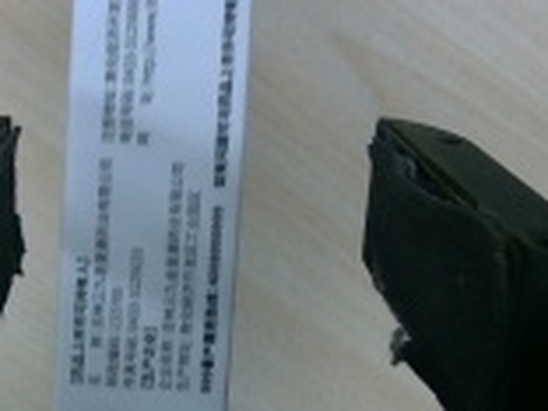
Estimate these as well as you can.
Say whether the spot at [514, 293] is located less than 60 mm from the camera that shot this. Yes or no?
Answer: No
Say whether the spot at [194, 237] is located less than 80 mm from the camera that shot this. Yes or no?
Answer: No
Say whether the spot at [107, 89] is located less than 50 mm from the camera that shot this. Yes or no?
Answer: No
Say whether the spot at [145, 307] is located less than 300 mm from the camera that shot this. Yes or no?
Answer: Yes
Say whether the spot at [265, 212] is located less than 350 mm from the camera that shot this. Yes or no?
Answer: Yes
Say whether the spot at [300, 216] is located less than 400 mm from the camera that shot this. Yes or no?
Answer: Yes
